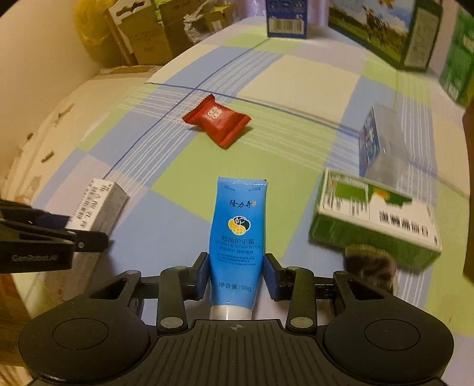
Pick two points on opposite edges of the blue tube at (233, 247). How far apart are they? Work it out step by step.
Actual span ≈ 3.7 cm
Edges: (208, 247), (264, 249)
Span in the image = √((264 - 208)² + (249 - 247)²) = 56 px
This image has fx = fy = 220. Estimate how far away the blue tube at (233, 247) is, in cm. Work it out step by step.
Distance = focal length · actual span / span in the image = 220 · 3.7 / 56 = 14.5 cm
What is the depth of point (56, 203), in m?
0.22
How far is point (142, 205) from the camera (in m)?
0.21
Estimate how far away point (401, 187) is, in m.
0.19
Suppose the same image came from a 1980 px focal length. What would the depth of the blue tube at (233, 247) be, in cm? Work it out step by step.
Distance = focal length · actual span / span in the image = 1980 · 3.7 / 56 = 130.8 cm
